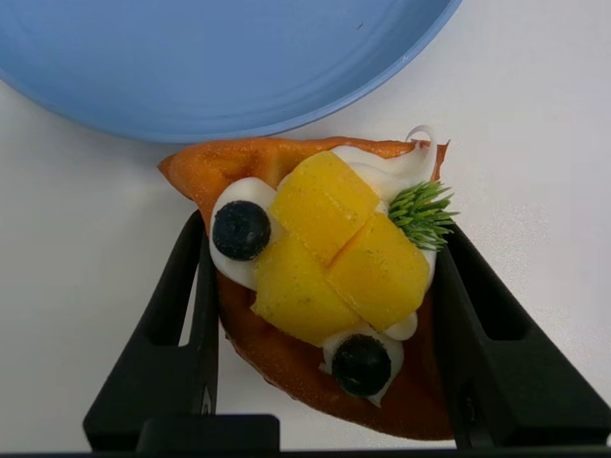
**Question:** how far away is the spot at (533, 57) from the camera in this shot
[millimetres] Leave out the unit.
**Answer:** 162

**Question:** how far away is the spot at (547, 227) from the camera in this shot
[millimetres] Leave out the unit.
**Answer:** 156

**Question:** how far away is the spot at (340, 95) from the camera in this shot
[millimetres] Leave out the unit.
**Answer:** 137

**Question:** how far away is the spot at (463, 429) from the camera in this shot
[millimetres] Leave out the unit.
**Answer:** 90

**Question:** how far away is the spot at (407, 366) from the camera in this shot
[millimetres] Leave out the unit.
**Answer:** 105

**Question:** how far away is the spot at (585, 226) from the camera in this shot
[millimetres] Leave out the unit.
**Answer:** 157

